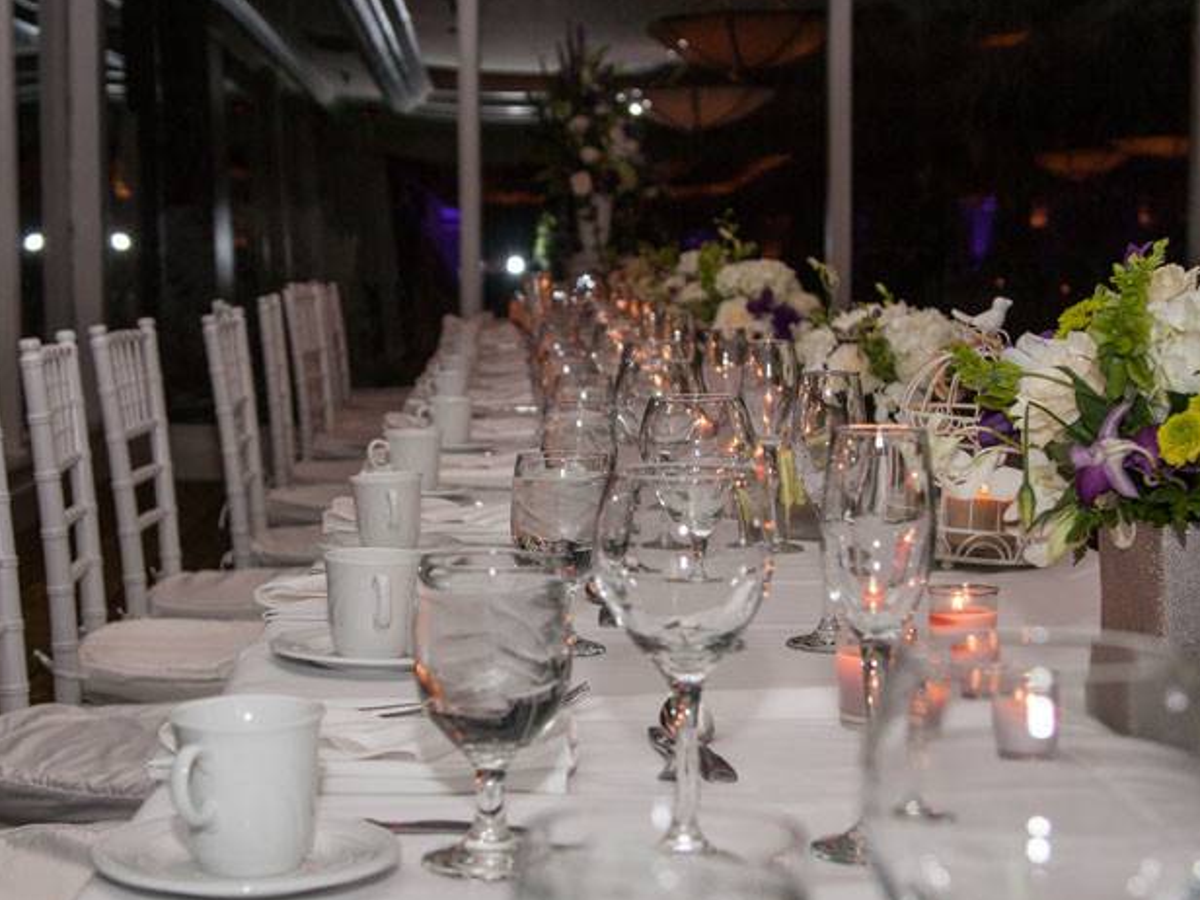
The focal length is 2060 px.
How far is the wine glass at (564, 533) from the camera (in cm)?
168.6
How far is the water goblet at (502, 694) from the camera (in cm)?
115.2
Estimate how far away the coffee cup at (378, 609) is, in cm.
169.2
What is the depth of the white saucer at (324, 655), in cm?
173.3
